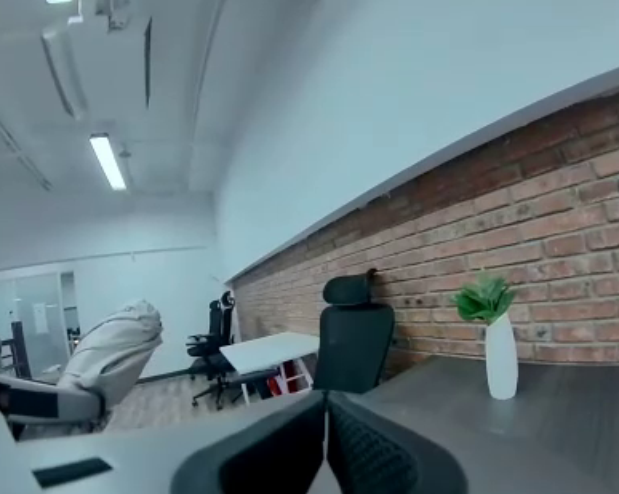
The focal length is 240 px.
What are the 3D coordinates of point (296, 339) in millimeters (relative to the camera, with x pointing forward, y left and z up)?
(1602, 95, -642)

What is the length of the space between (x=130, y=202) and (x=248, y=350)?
3.653 metres

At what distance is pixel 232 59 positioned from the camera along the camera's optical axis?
188.7 centimetres

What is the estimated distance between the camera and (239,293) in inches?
141.70

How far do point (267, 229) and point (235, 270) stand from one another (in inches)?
53.02

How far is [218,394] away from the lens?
2268mm

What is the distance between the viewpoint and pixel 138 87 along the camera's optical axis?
1.585 m

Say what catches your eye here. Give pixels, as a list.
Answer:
- umbrella (119, 339)

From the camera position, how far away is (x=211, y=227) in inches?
166.42

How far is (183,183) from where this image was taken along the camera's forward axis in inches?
153.09

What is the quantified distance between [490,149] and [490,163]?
4.6 centimetres

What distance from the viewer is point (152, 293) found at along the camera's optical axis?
3508 millimetres

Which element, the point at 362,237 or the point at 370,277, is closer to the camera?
the point at 370,277

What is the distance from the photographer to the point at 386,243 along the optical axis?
103.0 cm

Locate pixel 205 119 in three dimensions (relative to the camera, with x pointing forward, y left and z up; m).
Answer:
(2.566, 1.191, 1.475)

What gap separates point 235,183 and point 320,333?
2.159m

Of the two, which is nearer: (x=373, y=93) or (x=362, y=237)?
(x=373, y=93)

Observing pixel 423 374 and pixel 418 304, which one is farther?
pixel 418 304
